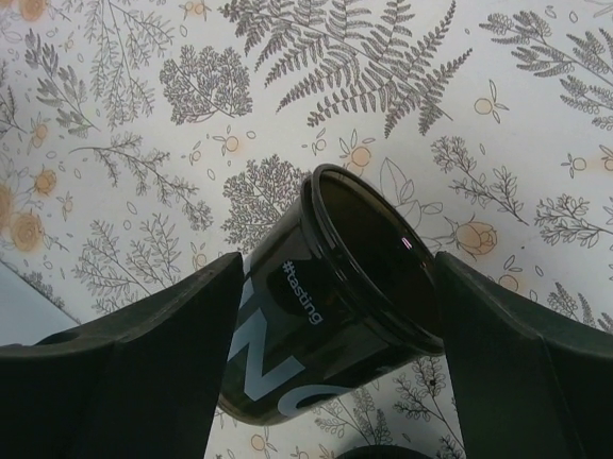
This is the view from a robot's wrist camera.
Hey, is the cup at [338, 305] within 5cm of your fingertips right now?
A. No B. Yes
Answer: B.
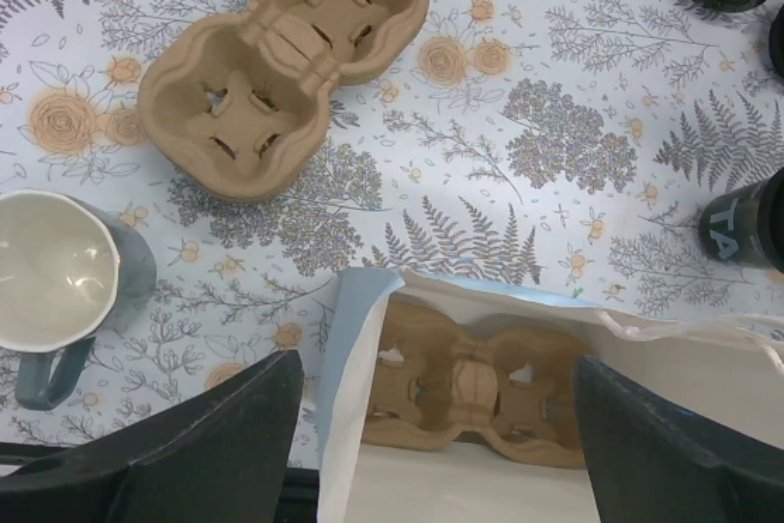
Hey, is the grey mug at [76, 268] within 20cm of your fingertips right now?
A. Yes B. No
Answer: B.
